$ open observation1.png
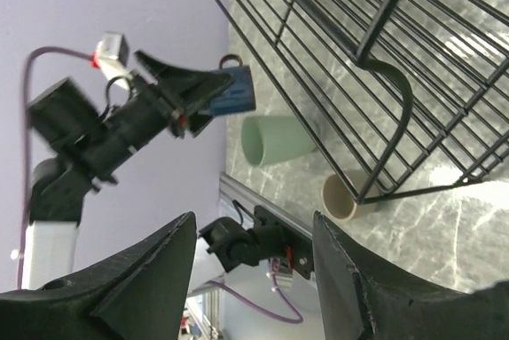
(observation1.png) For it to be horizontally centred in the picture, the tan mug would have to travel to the left.
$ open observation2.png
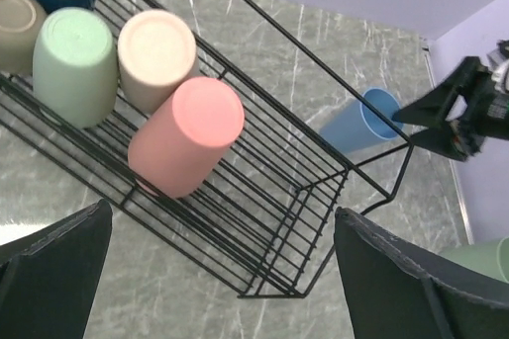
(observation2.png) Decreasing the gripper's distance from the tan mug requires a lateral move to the left.
